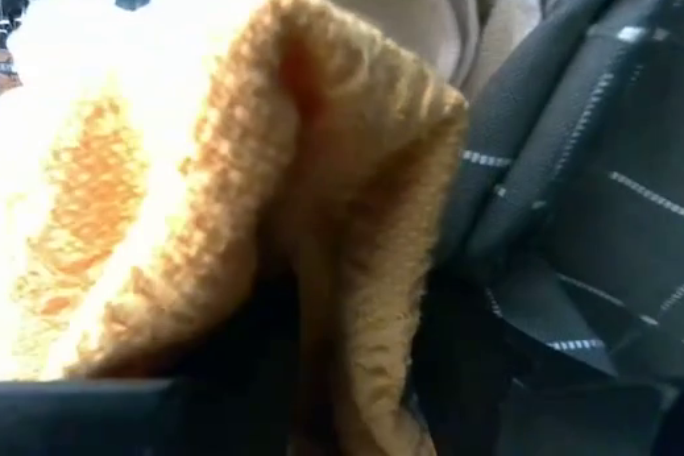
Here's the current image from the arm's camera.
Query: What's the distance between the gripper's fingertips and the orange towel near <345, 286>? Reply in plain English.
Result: 26 millimetres from the fingertips.
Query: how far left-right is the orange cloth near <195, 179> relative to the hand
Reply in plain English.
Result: 27 millimetres to the left, more or less.
